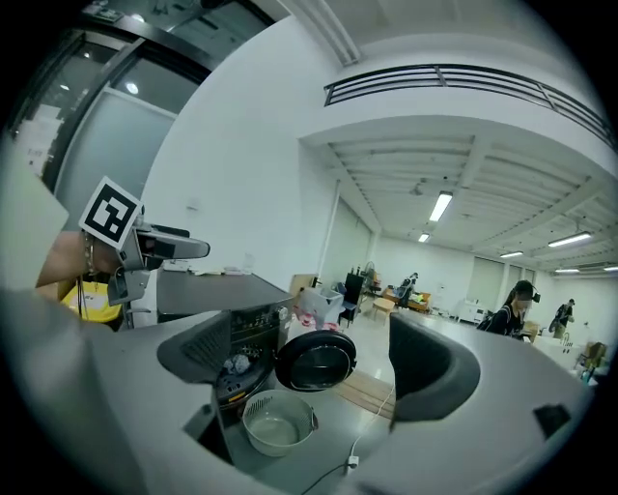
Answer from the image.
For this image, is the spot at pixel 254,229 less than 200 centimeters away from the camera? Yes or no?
Yes
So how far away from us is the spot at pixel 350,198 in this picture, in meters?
I'd estimate 3.130 meters.
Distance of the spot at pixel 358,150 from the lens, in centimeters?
That's 184.0 centimeters.
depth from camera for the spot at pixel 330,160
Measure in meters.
Estimated at 2.012 meters.
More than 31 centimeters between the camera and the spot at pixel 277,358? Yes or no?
Yes
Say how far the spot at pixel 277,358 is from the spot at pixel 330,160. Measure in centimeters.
Roughly 236.8 centimeters.
